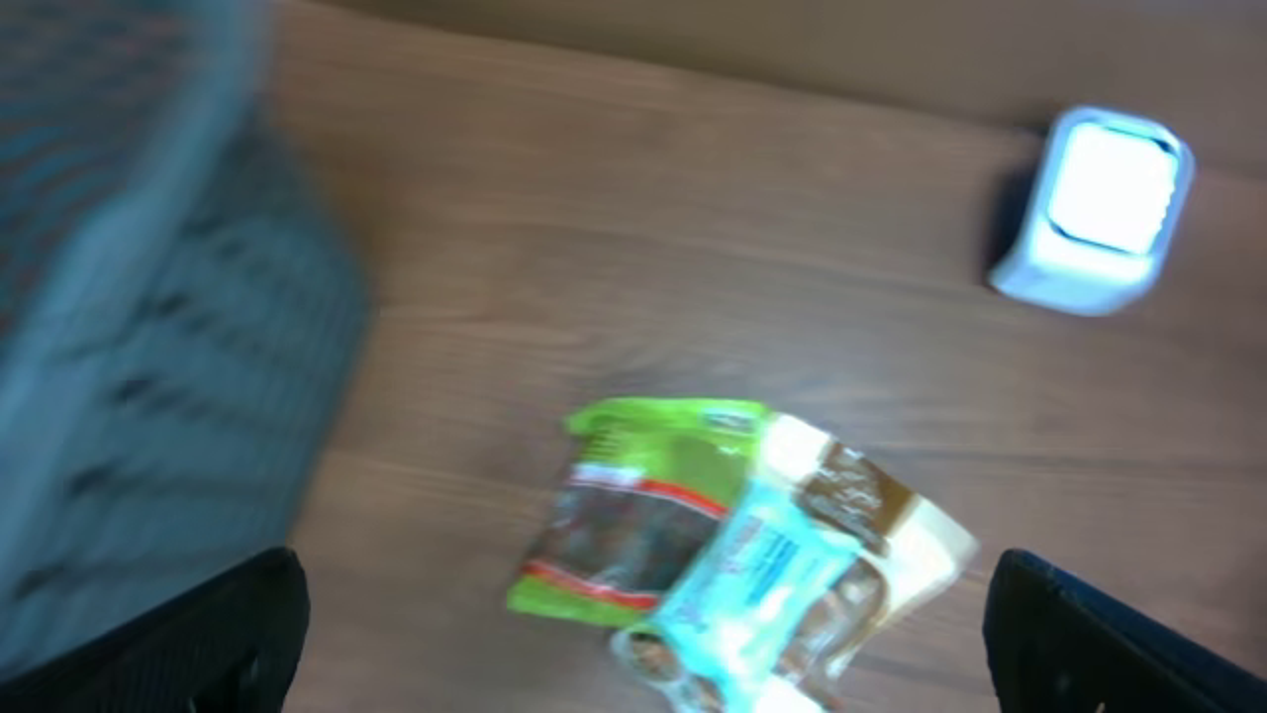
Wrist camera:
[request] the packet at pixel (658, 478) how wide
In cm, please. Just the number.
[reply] 10.7
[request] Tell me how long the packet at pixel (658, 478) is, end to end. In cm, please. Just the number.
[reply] 15.3
